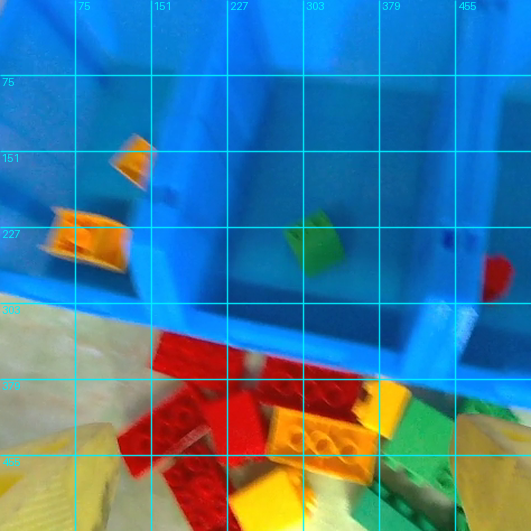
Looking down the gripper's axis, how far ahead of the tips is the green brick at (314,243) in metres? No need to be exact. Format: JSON {"result_m": 0.21}
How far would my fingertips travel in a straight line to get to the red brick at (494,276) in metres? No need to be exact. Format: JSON {"result_m": 0.23}
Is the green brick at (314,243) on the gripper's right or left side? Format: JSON {"result": "right"}
